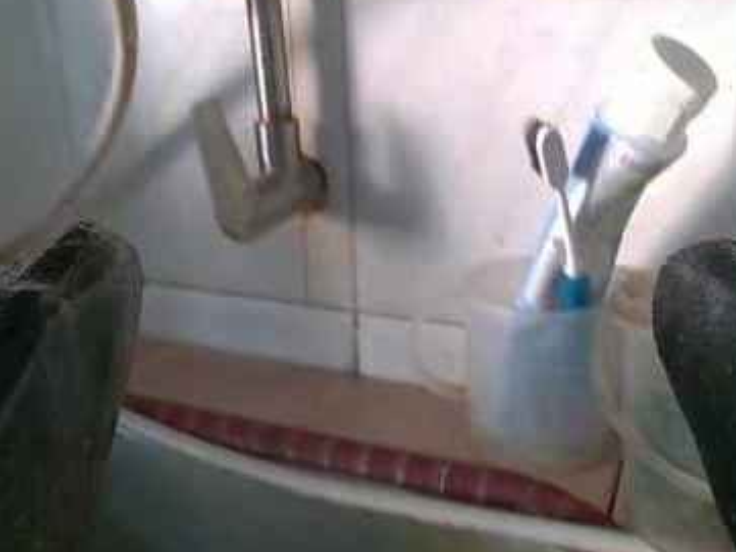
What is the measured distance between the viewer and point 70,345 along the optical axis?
3.01 inches

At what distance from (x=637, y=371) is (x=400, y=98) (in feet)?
0.595

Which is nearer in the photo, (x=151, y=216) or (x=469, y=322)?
(x=469, y=322)

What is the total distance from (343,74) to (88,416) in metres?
0.349

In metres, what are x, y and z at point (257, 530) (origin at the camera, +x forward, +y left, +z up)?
(0.406, 0.054, -0.123)

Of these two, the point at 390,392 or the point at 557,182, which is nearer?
the point at 557,182

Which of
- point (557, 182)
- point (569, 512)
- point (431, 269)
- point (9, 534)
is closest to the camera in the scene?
point (9, 534)

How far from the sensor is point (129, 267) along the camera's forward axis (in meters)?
0.096

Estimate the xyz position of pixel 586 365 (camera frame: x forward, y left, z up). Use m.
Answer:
(0.347, -0.091, -0.037)

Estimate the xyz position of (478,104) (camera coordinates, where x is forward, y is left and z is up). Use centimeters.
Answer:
(38.8, -5.2, 8.2)

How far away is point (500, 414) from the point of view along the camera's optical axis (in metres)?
0.366

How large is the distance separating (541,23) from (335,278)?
17.4 cm

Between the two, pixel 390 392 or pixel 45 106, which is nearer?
pixel 390 392

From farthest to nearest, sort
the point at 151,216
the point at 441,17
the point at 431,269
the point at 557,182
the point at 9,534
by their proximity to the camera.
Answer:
the point at 151,216 > the point at 431,269 > the point at 441,17 > the point at 557,182 > the point at 9,534

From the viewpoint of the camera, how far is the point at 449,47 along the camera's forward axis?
384mm

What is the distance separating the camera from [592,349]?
0.338 meters

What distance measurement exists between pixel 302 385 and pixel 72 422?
38.0 cm

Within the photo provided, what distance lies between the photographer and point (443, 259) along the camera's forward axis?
0.423 meters

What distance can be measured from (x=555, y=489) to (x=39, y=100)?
373 mm

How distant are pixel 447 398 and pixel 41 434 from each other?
0.372m

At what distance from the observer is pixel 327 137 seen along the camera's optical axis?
42.5 centimetres

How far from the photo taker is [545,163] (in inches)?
11.26

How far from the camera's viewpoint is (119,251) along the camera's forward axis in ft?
0.308
